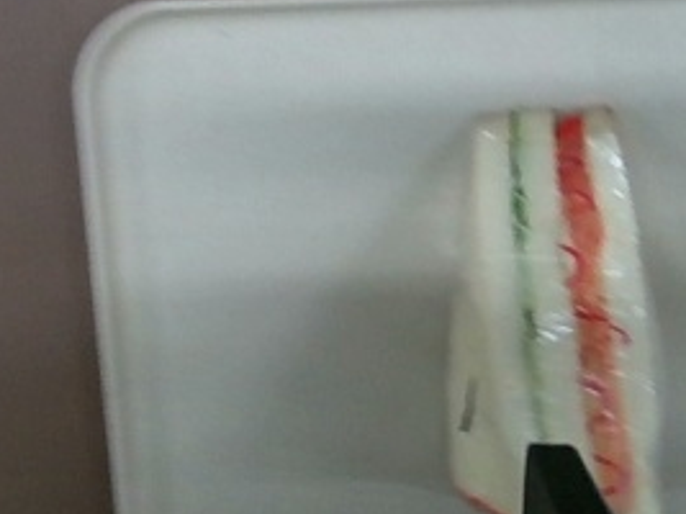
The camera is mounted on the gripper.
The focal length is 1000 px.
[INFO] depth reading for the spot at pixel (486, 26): 34.2 centimetres.
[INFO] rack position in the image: Not in the image.
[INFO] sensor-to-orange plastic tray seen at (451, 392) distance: Not in view.
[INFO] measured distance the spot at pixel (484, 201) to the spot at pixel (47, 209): 16.2 centimetres.
